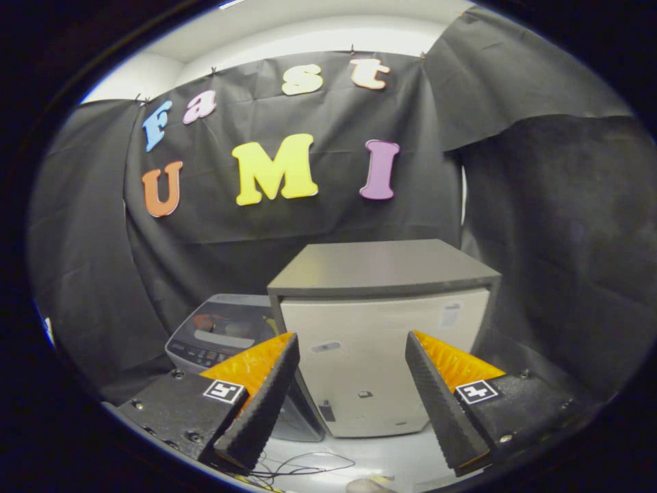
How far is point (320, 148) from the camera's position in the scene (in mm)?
828

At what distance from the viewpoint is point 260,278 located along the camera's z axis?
3.320ft

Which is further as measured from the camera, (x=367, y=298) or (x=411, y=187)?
(x=411, y=187)

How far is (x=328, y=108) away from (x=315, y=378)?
1.067 meters

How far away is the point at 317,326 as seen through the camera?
32.5cm

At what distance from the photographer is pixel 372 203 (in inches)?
35.94

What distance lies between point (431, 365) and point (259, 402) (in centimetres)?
8.6

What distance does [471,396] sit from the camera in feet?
0.173

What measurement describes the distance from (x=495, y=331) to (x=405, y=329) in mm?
600

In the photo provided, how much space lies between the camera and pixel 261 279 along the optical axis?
1.015 m

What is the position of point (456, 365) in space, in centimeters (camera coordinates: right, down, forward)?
(6.5, 7.3, 8.6)

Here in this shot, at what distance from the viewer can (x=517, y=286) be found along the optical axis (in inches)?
19.53

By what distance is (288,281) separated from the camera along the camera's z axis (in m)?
0.339

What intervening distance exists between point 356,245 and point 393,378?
375 mm

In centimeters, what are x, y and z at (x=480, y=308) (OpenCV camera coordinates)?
(25.4, 12.3, 29.6)

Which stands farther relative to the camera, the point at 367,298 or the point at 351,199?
the point at 351,199

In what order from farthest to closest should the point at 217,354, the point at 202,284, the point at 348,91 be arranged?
the point at 202,284 → the point at 348,91 → the point at 217,354
